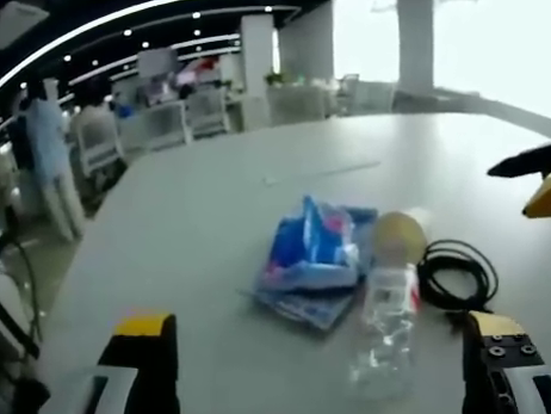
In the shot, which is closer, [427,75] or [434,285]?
[434,285]

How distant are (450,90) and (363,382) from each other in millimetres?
2829

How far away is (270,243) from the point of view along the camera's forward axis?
0.364 meters

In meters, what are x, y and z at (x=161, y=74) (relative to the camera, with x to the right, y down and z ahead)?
(-1.507, -1.640, 2.668)

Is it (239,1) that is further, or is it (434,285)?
(239,1)

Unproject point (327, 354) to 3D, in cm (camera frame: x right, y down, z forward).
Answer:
(4.3, 13.7, 20.3)

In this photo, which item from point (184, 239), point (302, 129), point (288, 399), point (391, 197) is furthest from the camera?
point (302, 129)

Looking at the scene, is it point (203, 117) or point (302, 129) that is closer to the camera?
point (302, 129)

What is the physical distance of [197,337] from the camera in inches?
9.31

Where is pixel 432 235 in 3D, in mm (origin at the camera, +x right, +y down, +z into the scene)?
(233, 43, 326)

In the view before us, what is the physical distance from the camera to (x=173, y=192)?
575mm

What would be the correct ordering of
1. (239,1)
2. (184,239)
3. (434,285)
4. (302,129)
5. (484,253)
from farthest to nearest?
1. (239,1)
2. (302,129)
3. (184,239)
4. (484,253)
5. (434,285)

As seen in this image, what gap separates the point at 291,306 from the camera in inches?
9.43

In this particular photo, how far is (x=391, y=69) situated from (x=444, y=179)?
3.058m

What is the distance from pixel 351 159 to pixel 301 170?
145 millimetres

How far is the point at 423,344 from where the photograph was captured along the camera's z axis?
7.33 inches

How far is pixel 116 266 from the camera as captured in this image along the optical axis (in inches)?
13.88

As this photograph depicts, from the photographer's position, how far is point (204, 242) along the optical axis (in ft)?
1.265

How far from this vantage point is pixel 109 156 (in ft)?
7.257

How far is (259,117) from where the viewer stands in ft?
9.943

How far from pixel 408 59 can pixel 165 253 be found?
323.6 centimetres

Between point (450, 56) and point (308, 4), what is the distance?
12.223 ft

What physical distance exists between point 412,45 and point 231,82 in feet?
14.249
